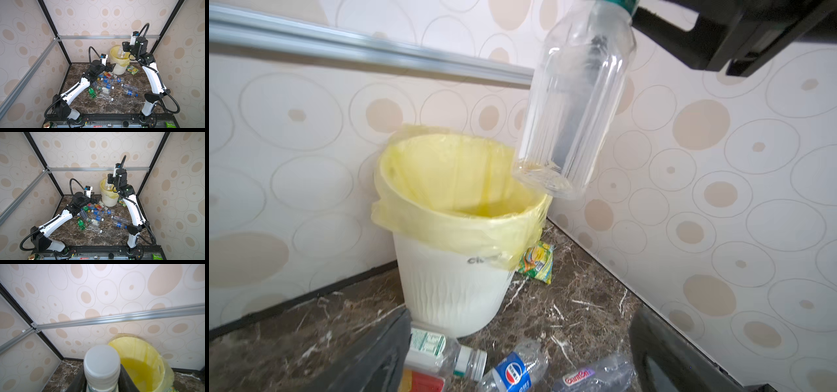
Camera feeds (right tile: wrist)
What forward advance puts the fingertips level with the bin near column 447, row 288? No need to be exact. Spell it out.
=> Eighteen centimetres.
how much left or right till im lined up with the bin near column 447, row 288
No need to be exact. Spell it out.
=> Left: eleven centimetres.
